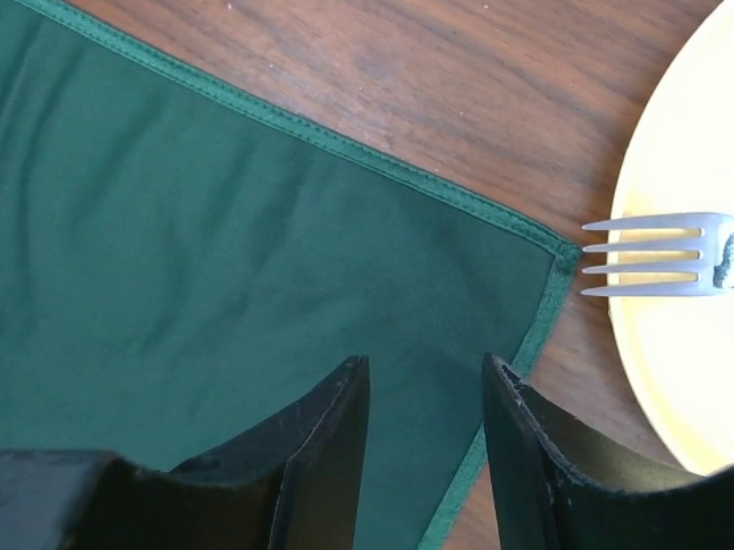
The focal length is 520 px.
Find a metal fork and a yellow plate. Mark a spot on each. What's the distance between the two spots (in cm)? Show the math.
Metal fork: pixel (733, 255), depth ≈ 16.4 cm
Yellow plate: pixel (733, 374), depth ≈ 17.6 cm
Offset in the image plane ≈ 4.0 cm
Depth offset = 17.6 − 16.4 = 1.2 cm
Total distance = √(offset in the image plane² + depth offset²) = √(4.0² + 1.2²) = 4.2 cm
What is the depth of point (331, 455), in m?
0.092
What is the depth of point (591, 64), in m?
0.175
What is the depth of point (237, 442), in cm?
8.5
